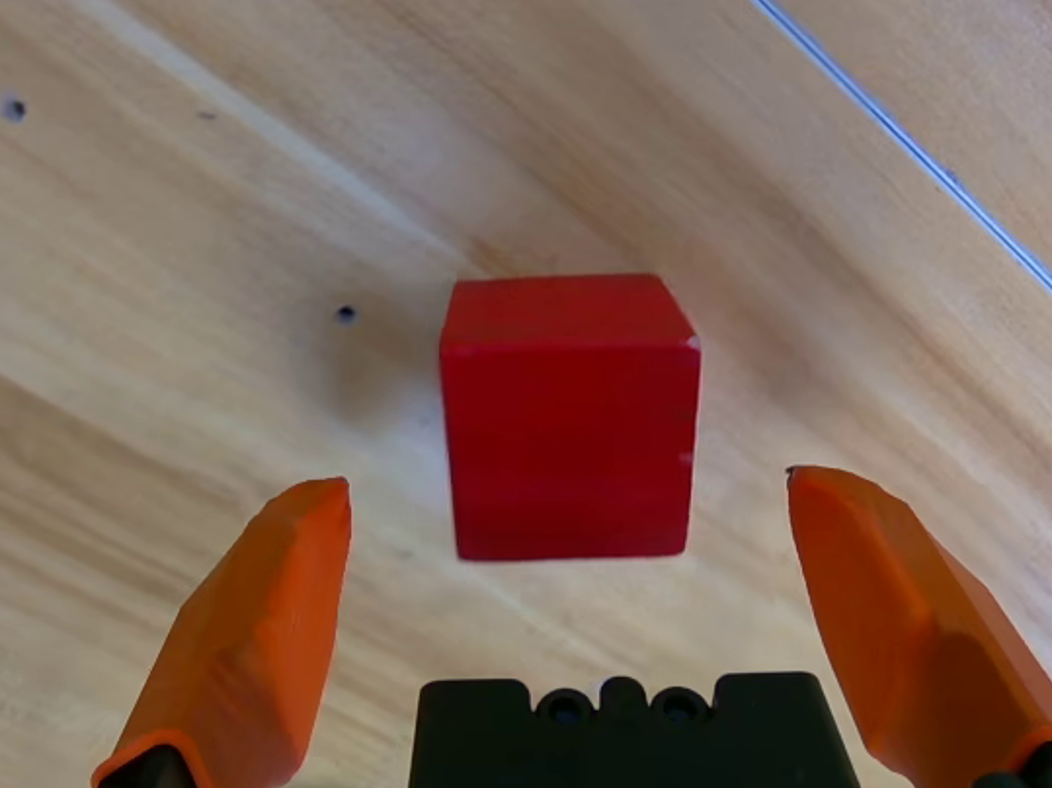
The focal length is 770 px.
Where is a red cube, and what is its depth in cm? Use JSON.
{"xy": [568, 416], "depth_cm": 12.1}
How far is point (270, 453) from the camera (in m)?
0.169
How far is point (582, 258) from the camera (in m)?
0.150
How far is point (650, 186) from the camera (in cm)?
14.3
